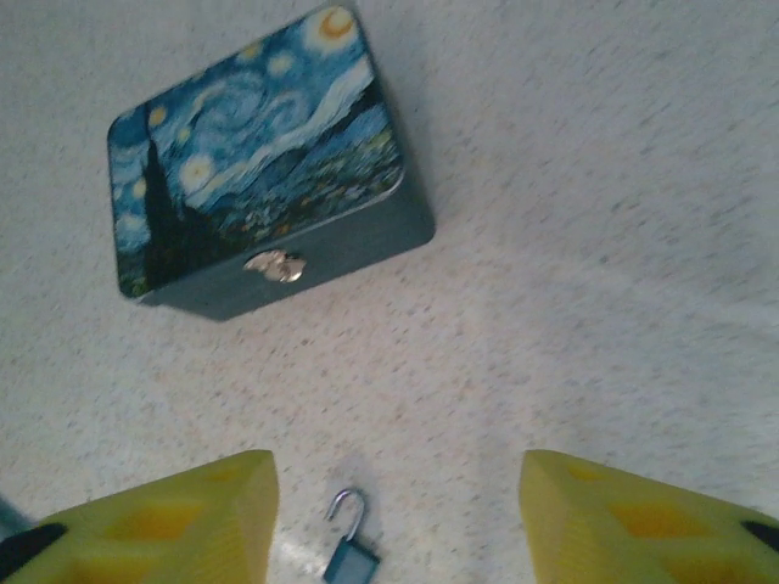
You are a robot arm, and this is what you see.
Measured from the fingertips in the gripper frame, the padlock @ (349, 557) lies 2.4cm left, 16.5cm down and 9.7cm forward.
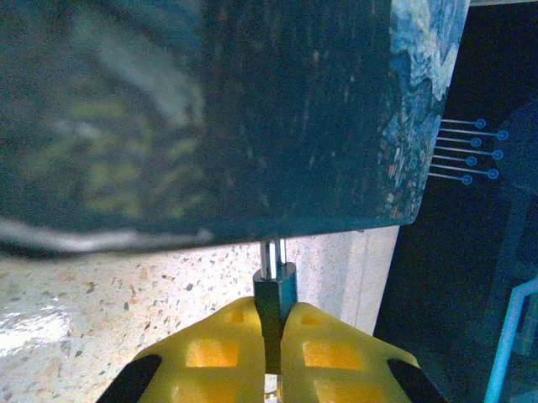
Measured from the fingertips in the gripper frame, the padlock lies 0.1cm right, 1.4cm up and 0.4cm back.
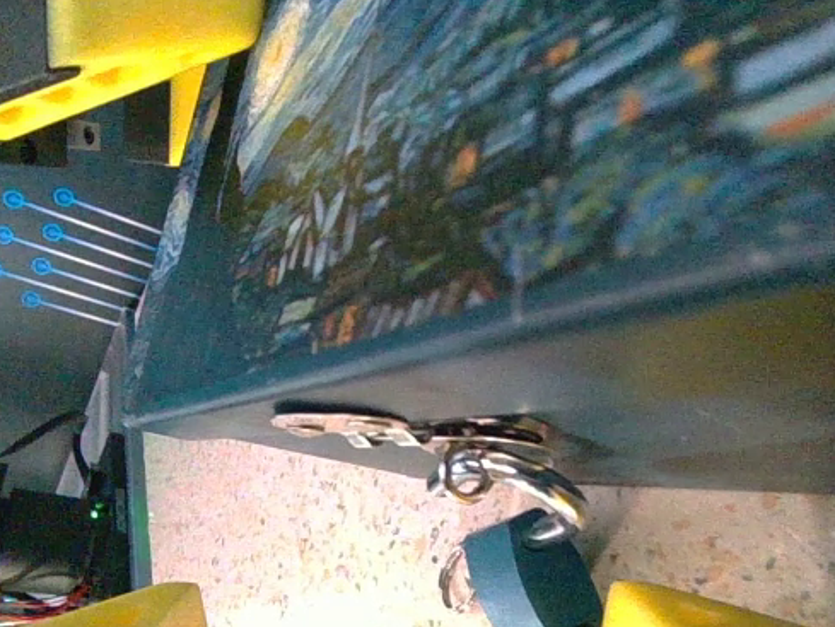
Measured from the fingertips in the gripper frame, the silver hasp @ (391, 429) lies 0.2cm left, 3.2cm up and 0.3cm back.
